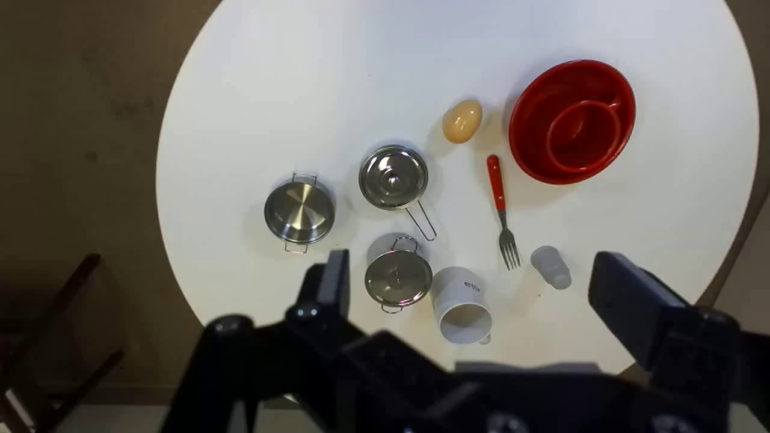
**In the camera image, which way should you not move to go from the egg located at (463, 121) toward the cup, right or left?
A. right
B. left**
B. left

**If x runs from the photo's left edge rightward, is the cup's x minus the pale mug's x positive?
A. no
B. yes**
B. yes

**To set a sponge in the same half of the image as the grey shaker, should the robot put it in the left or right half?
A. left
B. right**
B. right

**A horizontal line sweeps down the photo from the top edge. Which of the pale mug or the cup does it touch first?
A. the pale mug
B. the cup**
B. the cup

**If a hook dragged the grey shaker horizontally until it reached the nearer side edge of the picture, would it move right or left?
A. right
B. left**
A. right

